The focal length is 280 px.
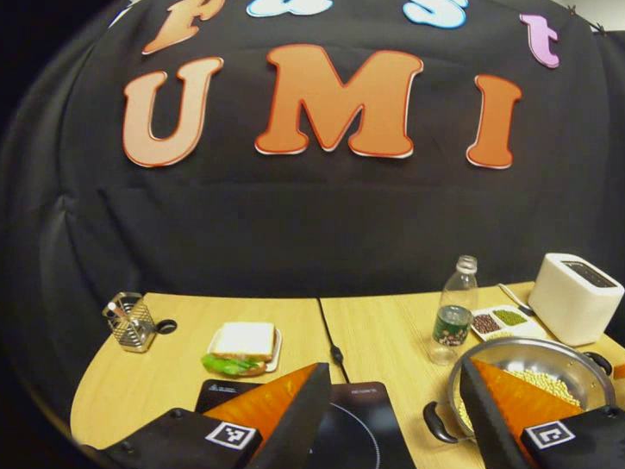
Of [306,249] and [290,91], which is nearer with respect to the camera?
[290,91]

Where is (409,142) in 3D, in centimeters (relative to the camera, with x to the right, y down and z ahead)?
(21.1, -24.2, 56.8)

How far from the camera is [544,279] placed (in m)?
0.454

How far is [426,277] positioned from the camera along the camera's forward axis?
0.683 m

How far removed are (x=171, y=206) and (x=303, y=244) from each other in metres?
0.383

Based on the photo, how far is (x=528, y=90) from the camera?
46.0 cm

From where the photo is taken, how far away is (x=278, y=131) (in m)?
0.587

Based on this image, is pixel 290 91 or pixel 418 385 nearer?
pixel 418 385

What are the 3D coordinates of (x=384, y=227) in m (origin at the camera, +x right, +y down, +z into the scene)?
(0.175, -0.021, 0.653)

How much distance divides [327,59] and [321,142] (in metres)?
0.233

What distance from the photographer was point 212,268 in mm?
738

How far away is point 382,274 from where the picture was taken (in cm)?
69.6

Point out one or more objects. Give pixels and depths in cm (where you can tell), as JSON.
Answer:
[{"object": "sandwich plate", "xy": [242, 346], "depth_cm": 44.4}, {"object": "cooktop", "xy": [356, 465]}, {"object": "cable", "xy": [334, 348]}, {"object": "pot", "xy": [528, 353], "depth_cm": 31.0}, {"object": "wire basket", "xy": [131, 321]}]

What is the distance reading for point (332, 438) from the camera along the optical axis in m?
0.252

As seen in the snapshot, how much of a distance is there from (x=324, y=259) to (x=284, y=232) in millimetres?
128

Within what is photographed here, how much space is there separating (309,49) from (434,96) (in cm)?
32.3

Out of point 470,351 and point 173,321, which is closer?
point 470,351

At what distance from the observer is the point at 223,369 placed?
0.400m
